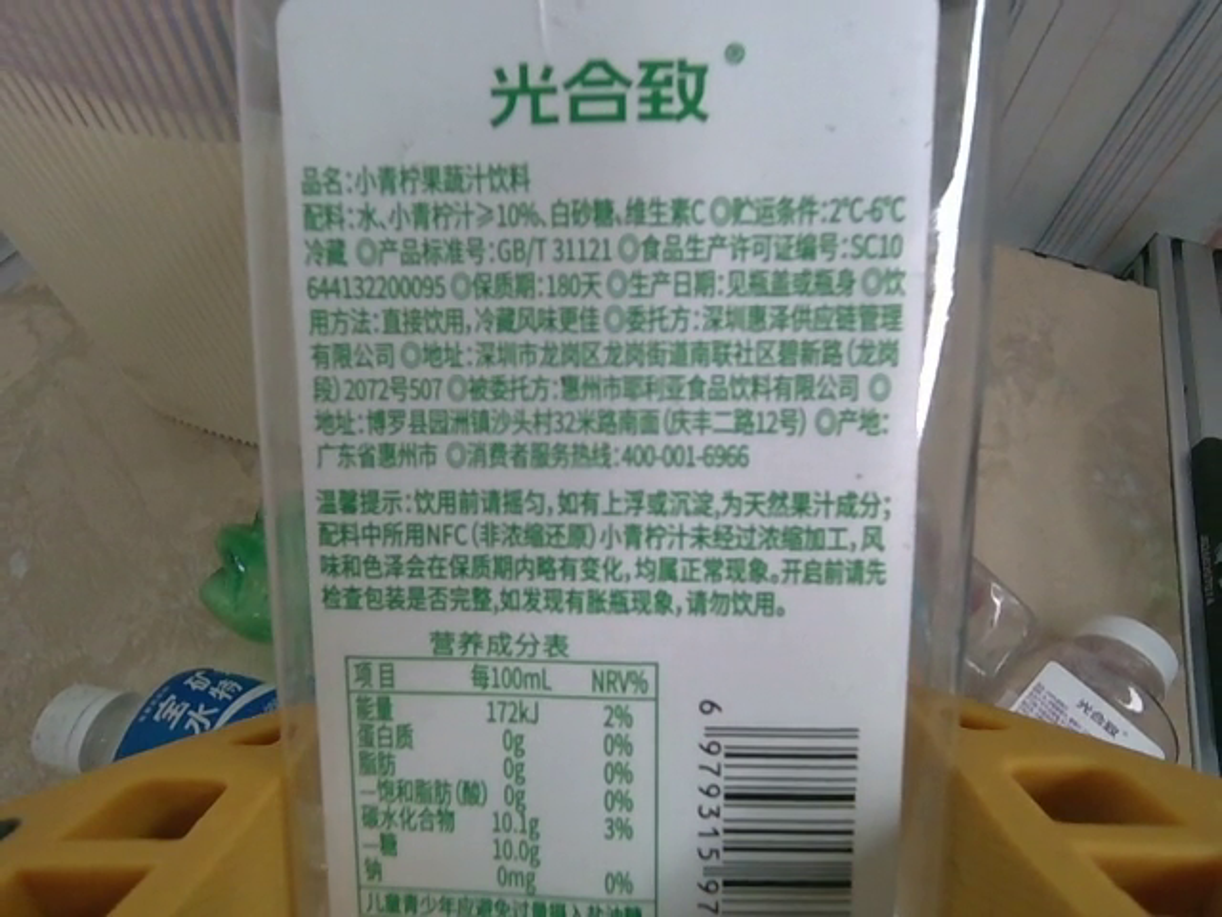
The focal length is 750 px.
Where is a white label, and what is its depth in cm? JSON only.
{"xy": [608, 239], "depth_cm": 5.9}
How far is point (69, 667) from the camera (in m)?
0.33
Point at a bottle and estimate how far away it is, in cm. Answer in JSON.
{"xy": [90, 726], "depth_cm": 27.4}
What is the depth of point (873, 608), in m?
0.06
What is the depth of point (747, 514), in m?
0.06
